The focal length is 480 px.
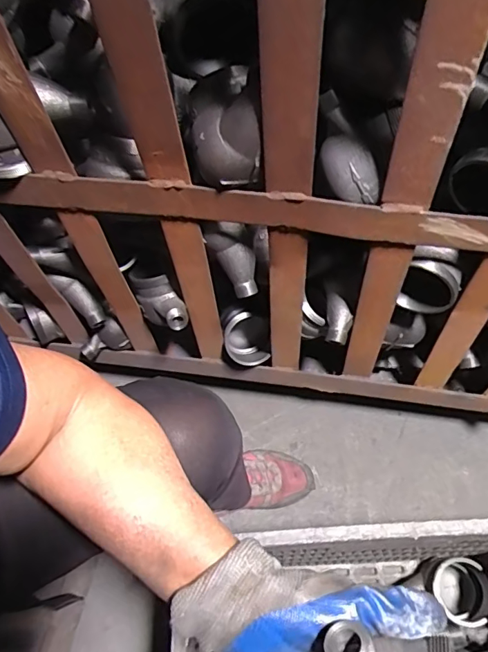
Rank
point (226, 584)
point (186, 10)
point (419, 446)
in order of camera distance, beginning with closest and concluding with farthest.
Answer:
point (226, 584), point (186, 10), point (419, 446)

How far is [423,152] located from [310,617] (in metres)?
0.327

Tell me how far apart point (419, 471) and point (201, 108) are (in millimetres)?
640

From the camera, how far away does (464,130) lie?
16.42 inches

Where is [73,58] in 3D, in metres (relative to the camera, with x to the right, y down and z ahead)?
(-0.156, -0.245, 0.443)

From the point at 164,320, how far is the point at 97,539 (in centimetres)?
34.2

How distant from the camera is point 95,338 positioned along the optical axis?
2.373ft

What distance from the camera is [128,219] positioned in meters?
0.496

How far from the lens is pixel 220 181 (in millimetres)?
416

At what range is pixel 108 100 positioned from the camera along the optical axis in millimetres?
443

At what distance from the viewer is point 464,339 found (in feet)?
1.863

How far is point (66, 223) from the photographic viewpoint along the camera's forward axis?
50.5 centimetres

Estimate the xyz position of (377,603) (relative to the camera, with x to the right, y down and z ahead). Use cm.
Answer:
(8.0, 16.6, 28.2)

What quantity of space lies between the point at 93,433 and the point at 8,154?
0.869 ft

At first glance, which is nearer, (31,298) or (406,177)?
(406,177)

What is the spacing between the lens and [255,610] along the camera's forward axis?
27.4 cm

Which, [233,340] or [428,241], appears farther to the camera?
[233,340]

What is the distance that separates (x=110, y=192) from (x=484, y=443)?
0.701 meters

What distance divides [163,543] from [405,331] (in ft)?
1.333

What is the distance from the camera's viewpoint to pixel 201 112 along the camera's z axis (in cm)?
41.1

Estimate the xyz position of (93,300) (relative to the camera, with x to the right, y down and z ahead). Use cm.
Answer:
(-20.8, -3.5, 66.4)

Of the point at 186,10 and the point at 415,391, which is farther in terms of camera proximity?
the point at 415,391

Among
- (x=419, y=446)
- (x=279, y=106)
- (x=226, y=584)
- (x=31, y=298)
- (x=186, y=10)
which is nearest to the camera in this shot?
(x=226, y=584)
